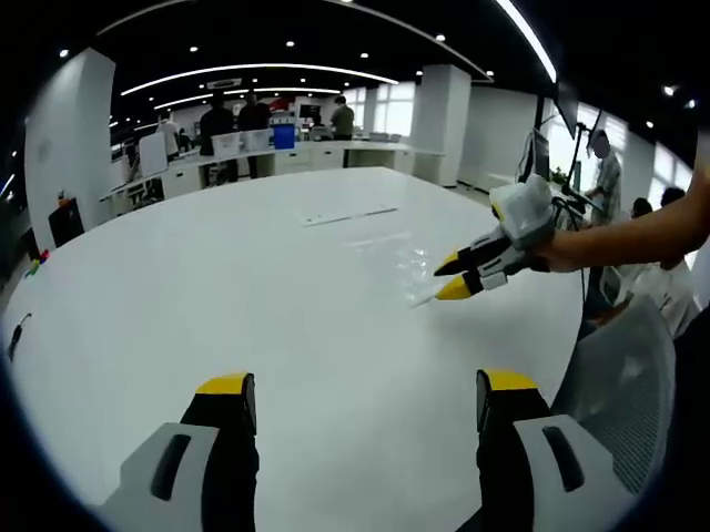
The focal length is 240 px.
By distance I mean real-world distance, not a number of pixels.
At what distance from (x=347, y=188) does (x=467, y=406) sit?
789mm

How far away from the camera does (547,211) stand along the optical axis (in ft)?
0.646

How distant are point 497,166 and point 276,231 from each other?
516.8 centimetres

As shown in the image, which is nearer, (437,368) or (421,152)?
(437,368)

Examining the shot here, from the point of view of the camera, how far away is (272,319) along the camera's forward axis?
29.4 centimetres

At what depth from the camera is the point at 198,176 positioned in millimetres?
1707

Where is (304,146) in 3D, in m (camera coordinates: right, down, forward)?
(-0.655, -1.381, 2.420)

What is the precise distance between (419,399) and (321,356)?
0.398ft

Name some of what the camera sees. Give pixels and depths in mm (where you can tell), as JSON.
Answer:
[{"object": "clear resealable bag", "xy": [402, 266]}, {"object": "white table", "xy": [221, 289], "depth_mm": 329}, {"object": "counter", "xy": [250, 156]}, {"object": "grey mesh chair", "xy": [621, 377]}]

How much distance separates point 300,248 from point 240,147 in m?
2.284

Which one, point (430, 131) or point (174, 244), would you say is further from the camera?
point (430, 131)

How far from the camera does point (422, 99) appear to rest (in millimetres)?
4005

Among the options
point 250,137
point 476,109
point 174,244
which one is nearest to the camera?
point 174,244

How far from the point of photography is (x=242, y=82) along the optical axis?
13.459 ft

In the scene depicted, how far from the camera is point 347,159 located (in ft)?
11.771

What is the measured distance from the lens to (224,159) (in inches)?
70.47

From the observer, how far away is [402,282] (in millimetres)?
385

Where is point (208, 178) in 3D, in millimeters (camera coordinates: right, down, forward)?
(-2295, -1307, 2803)
